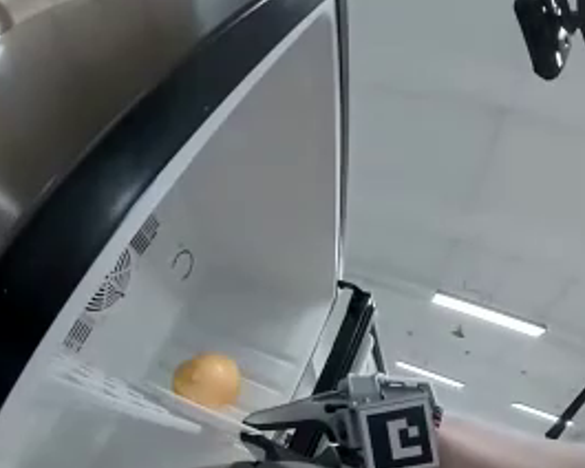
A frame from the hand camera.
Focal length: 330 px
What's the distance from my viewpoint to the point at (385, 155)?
Approximately 320.6 centimeters.

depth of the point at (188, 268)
That's 47.2 centimeters.

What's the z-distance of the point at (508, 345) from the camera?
The camera is 437.9 centimeters from the point at (508, 345).

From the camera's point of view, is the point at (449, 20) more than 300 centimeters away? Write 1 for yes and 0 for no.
0

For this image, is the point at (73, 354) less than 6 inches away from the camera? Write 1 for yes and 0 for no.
0

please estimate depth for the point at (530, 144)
Somewhere near 247.1 centimeters.

